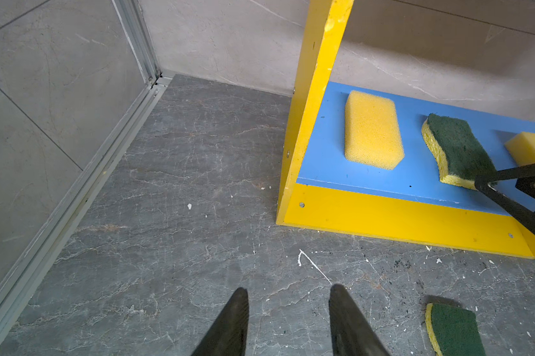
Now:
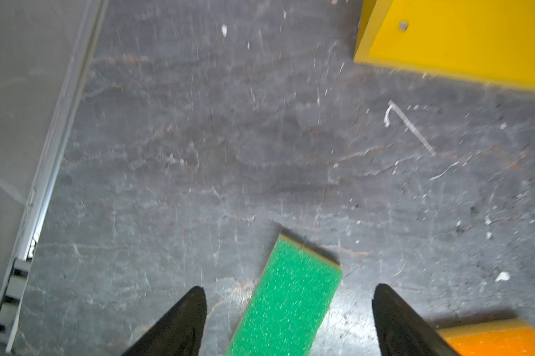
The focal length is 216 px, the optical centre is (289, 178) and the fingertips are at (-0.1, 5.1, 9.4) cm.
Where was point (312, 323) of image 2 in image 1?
out of view
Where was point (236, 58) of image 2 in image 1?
[196, 224]
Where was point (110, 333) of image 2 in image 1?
out of view
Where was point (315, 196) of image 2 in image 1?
[253, 328]
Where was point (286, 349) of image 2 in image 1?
out of view
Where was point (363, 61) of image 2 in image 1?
[281, 224]
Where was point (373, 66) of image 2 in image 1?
[287, 227]
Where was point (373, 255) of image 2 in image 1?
out of view
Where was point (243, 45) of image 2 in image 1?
[202, 216]
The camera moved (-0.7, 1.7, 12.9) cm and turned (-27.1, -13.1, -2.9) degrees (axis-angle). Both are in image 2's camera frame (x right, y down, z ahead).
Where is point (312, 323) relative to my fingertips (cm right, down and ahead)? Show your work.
Same point in image 1: out of view, so can't triangulate
Estimated depth ≈ 19.9 cm
Right of the camera ≈ 2.0 cm
Down from the camera ≈ 12.5 cm
From the fingertips = (right, down, depth) − fingertips = (2.0, 12.5, 19.9) − (-0.1, 5.1, 9.4) = (2.1, 7.4, 10.5) cm
Between the fingers? no
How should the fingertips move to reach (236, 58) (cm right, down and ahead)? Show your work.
Same point in image 1: (196, 224)
Lens distortion: small, but non-square pixels can throw off triangulation
Estimated depth ≈ 24.6 cm
Right of the camera ≈ -6.1 cm
Down from the camera ≈ -12.8 cm
From the fingertips = (right, down, depth) − fingertips = (-6.1, -12.8, 24.6) − (-0.1, 5.1, 9.4) = (-6.0, -17.9, 15.2) cm
Between the fingers? no
